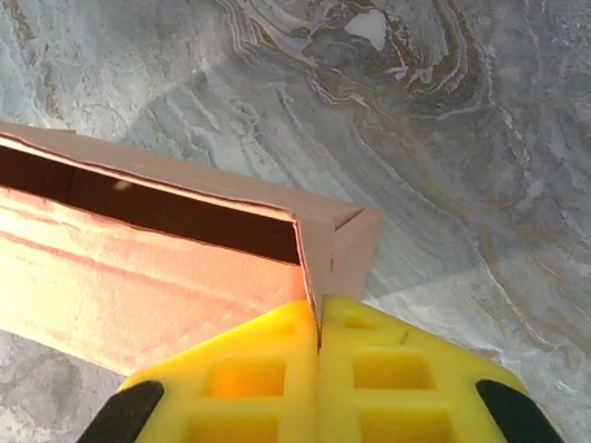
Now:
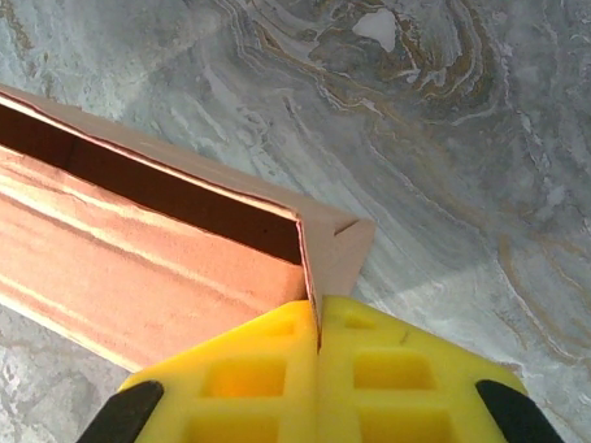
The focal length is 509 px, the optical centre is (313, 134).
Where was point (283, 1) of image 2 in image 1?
[279, 1]
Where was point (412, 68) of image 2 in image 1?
[400, 65]
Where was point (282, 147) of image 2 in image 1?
[273, 137]
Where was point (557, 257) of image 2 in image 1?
[536, 247]
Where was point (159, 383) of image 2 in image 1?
on the gripper
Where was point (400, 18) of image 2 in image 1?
[390, 19]
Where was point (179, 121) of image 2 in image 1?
[174, 110]
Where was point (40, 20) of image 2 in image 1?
[43, 12]
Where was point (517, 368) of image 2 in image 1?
[496, 354]
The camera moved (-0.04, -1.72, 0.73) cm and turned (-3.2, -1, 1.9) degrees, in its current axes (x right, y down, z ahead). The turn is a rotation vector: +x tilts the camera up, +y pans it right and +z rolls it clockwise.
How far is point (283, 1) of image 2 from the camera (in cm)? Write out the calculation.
In image 1: (279, 1)
Lens distortion: small
With the camera's turn undone = (279, 1) rotated by (3.2, 1, -1.9) degrees = (283, -29)
Disparity in y = -29 - 1 = -30 px
Pixels from centre = -29 - 134 = -163 px
Depth = (focal length × move down - pixels from centre × move ahead) / disparity = (509 × (-1.72) - (-163) × 0.73) / (-30) = (-875.48 - (-118.99)) / (-30) = -756.49 / (-30) = 25.2 cm
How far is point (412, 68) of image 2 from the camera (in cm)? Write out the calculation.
In image 1: (400, 65)
Lens distortion: small
With the camera's turn undone = (400, 65) rotated by (3.2, 1, -1.9) degrees = (407, 32)
Disparity in y = 32 - 68 = -36 px
Pixels from centre = 32 - 134 = -102 px
Depth = (focal length × move down - pixels from centre × move ahead) / disparity = (509 × (-1.72) - (-102) × 0.73) / (-36) = (-875.48 - (-74.46)) / (-36) = -801.02 / (-36) = 22.3 cm
